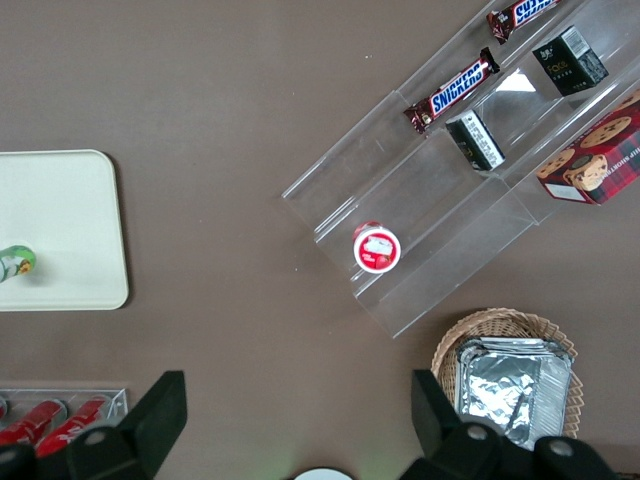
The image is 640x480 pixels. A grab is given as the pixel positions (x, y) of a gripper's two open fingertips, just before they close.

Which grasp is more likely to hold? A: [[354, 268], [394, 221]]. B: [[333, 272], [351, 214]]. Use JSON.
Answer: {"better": "A", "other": "slips"}

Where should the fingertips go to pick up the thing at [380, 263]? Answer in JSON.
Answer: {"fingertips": [[348, 259], [401, 232]]}

